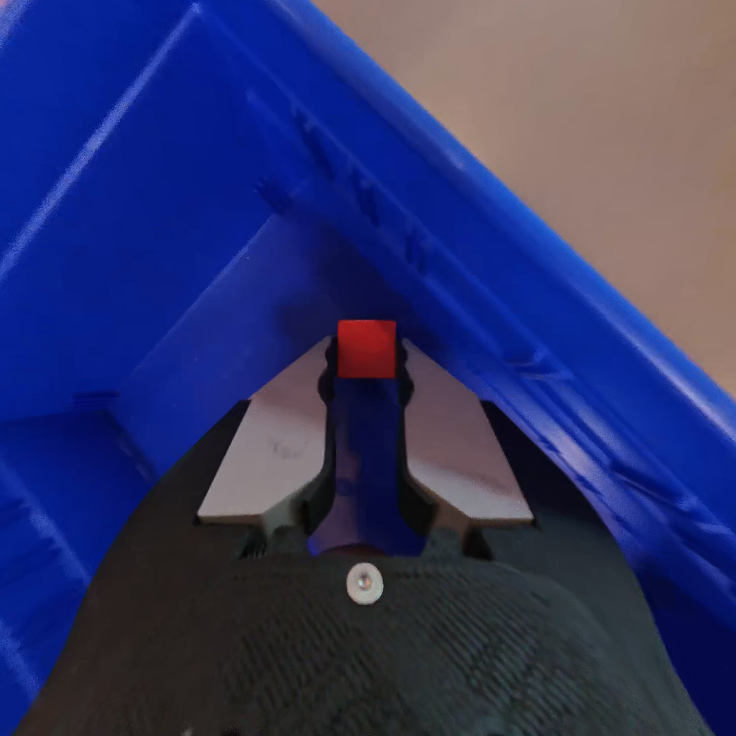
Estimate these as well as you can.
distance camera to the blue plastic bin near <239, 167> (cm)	13.3
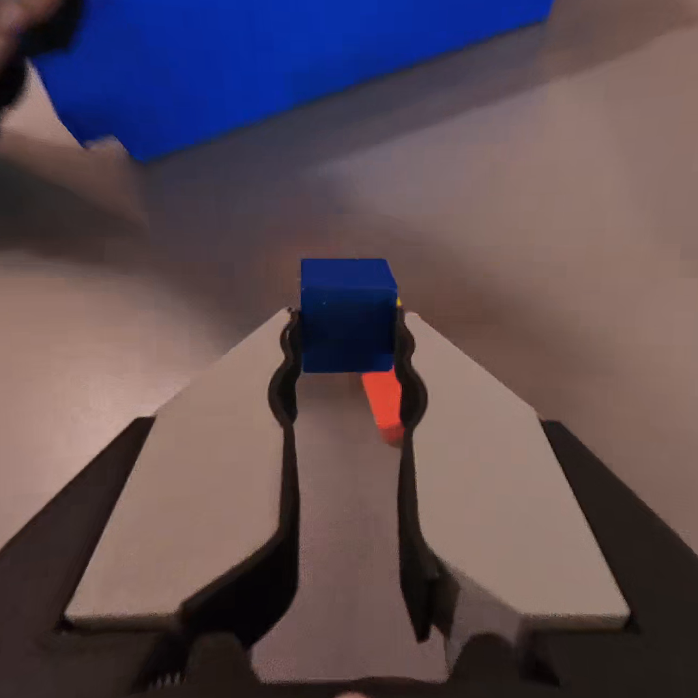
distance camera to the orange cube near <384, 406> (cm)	21.2
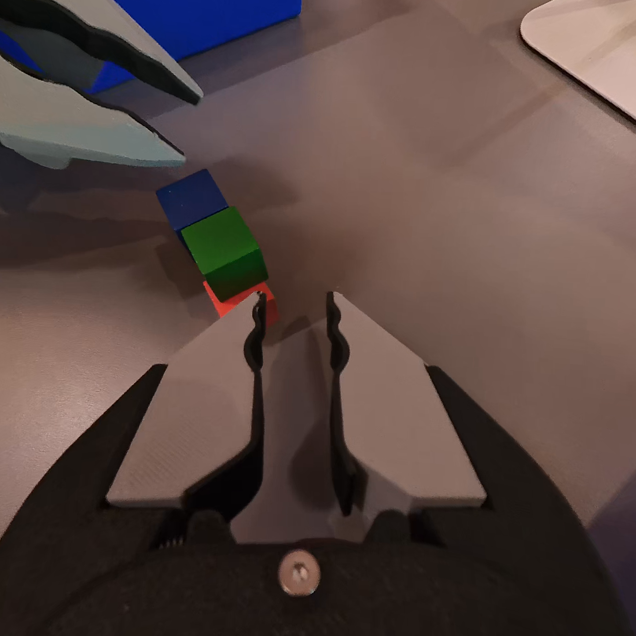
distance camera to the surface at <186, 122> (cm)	24.2
